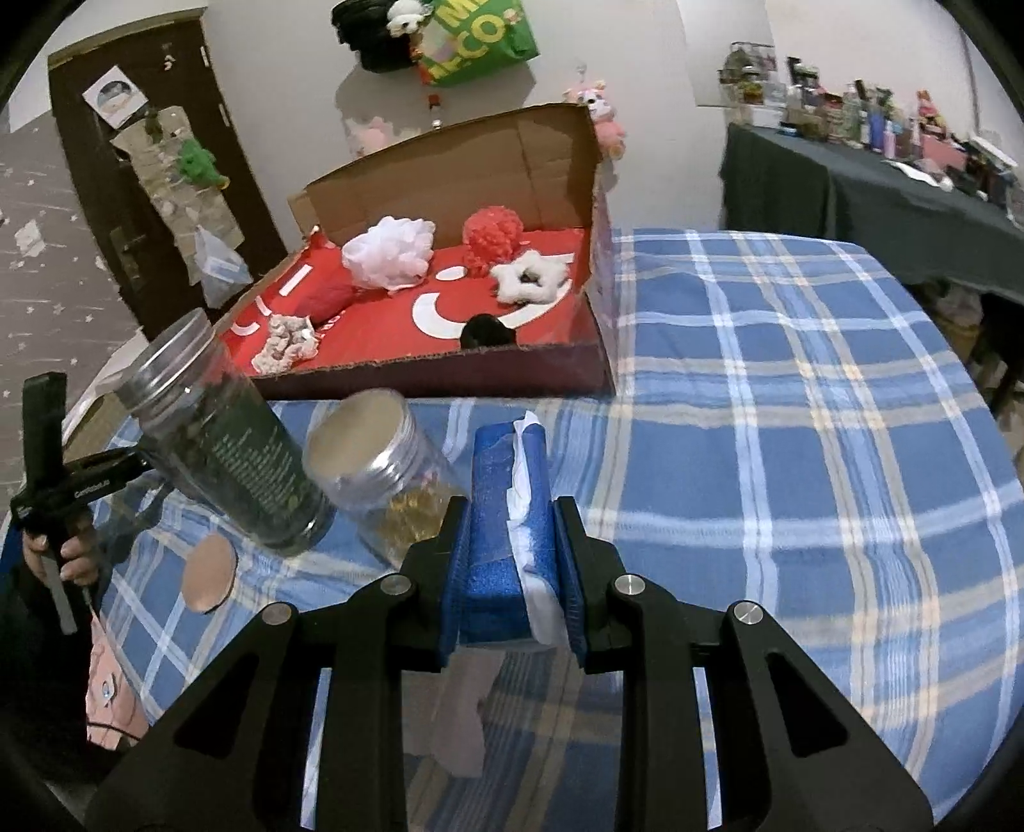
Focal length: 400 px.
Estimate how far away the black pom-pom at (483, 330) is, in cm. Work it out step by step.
Real size ≈ 2.9 cm
Edge pixels: (461, 332), (508, 328)
Size in the image = √((508 - 461)² + (332 - 328)²) = 47 px
Distance from the camera = focal length × real size / size in the image = 400 × 2.9 / 47 = 24.7 cm
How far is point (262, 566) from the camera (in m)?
0.176
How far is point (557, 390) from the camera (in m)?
0.209
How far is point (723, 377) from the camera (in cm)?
19.4
